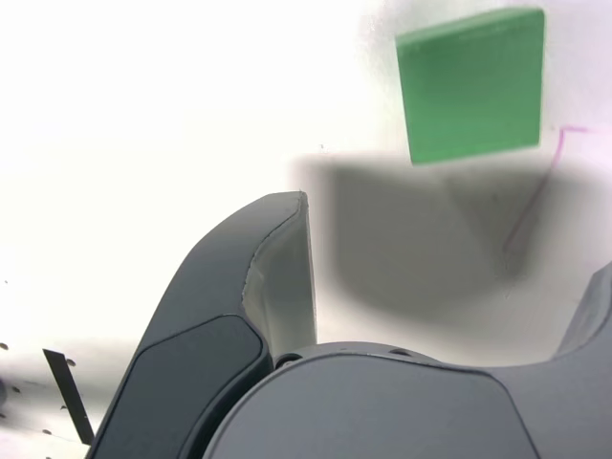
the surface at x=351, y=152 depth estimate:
17.3 cm
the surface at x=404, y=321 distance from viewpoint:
21.9 cm
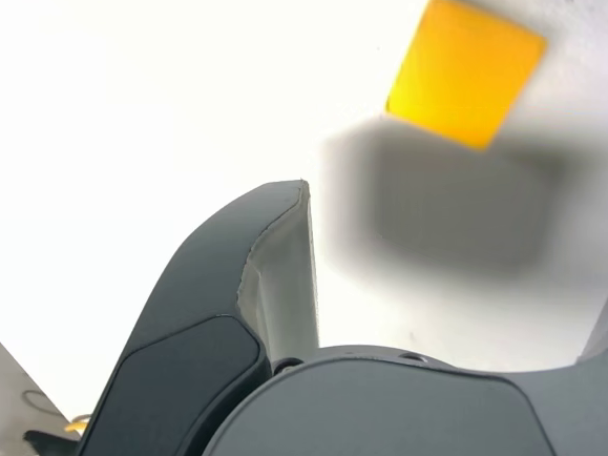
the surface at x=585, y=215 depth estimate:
18.8 cm
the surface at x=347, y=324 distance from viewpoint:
26.6 cm
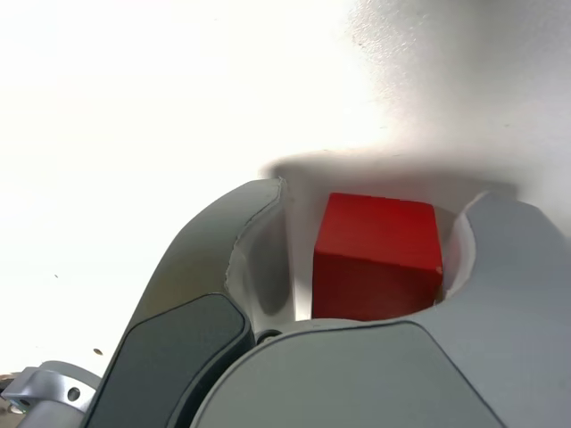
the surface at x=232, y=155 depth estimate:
14.8 cm
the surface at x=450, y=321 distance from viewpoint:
6.1 cm
